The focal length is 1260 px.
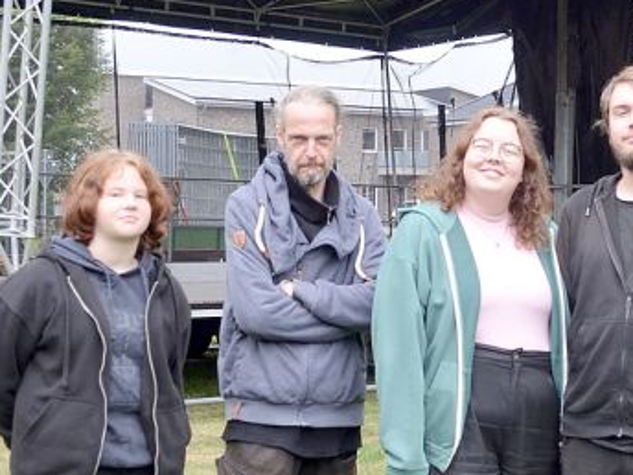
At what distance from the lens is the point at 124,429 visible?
2.82 metres

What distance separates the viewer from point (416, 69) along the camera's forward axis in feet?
43.3

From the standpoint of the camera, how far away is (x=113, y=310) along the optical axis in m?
2.85

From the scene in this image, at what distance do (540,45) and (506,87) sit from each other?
711 millimetres

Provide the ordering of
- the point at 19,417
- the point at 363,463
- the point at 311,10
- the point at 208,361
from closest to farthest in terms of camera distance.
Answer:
the point at 19,417
the point at 363,463
the point at 208,361
the point at 311,10

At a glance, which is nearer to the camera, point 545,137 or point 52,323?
point 52,323

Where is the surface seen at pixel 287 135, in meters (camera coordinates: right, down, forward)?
(-0.07, -0.25, 3.18)

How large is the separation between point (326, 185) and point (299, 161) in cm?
13

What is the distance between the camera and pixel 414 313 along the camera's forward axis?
2755 mm

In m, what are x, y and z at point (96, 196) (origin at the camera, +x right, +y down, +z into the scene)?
(-0.48, -0.09, 2.87)

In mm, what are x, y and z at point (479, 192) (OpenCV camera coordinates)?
(371, -103, 2847)

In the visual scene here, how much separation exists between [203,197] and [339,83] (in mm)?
2340

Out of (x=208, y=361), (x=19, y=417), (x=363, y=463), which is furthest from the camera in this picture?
(x=208, y=361)

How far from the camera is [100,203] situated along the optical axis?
2858 millimetres

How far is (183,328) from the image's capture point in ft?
10.0

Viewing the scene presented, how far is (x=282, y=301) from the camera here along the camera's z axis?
3.07 meters

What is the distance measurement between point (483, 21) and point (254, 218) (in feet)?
32.2

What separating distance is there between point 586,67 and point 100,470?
933 centimetres

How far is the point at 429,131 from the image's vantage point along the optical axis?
13038mm

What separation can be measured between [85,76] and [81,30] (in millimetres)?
542

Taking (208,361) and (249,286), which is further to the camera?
(208,361)

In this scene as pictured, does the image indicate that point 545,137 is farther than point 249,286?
Yes

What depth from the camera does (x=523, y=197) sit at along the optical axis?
2.89 m
